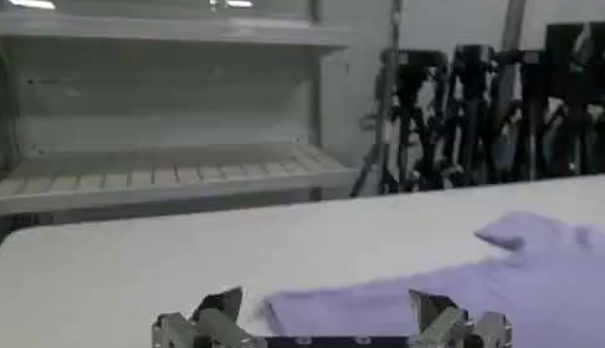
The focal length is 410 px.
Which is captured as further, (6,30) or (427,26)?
(427,26)

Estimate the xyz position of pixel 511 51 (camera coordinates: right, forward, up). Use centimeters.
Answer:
(77.5, 155.0, 45.3)

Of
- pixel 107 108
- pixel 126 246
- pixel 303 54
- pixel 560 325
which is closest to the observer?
pixel 560 325

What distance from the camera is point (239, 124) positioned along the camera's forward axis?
1373 mm

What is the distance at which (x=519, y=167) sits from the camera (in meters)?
1.53

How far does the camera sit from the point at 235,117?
1.36 metres

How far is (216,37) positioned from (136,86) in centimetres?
42.3

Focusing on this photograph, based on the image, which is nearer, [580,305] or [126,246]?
[580,305]

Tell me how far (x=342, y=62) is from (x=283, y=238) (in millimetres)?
992

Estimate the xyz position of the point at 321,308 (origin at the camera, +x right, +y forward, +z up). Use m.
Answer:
(0.018, 0.403, -0.135)

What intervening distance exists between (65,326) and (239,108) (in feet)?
3.45

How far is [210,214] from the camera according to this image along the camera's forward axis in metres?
0.65

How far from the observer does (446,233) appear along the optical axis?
0.60 meters

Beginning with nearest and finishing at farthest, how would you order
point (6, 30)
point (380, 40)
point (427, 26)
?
1. point (6, 30)
2. point (380, 40)
3. point (427, 26)

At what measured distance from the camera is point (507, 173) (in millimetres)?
1628

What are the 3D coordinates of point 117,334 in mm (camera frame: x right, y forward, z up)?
(-166, 357, -144)

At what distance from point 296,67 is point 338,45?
0.35 m

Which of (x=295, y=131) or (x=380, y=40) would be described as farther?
(x=295, y=131)

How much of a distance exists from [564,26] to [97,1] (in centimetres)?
197.5

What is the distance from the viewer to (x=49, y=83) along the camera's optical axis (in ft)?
3.80

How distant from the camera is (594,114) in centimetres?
163.4

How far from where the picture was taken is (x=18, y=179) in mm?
994

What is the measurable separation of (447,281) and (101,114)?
111.7 cm
